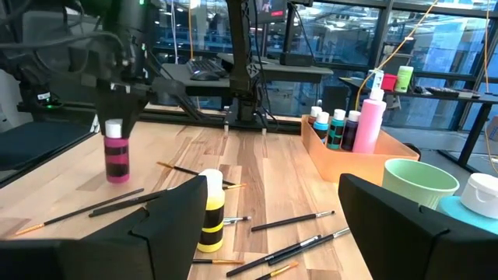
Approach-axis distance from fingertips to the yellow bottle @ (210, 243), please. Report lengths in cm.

14.0

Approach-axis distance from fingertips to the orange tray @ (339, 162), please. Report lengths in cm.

33.0

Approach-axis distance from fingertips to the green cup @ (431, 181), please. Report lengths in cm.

19.4

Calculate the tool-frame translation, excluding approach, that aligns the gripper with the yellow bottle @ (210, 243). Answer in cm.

left: 6.2 and down: 16.5

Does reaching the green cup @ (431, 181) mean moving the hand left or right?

right

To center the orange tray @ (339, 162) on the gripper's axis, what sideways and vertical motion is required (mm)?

right: 149 and down: 149

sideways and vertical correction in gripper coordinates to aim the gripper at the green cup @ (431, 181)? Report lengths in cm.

right: 22.4 and down: 11.2

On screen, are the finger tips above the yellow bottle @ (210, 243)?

yes

